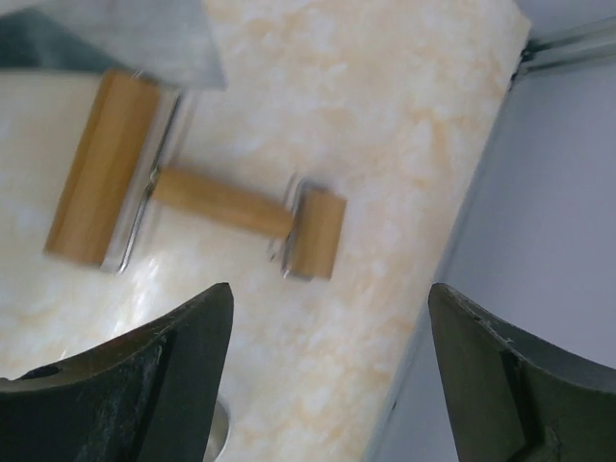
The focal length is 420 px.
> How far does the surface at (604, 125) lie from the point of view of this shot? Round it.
14 inches
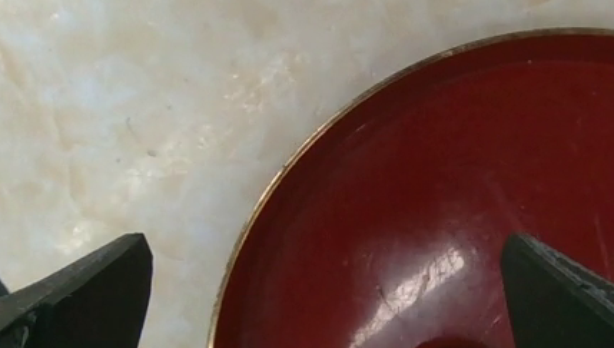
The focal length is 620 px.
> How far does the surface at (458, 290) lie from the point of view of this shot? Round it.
11 inches
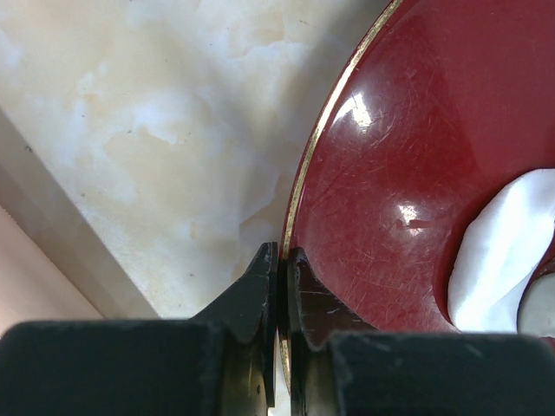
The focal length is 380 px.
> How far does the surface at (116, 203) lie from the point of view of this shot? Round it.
5 inches
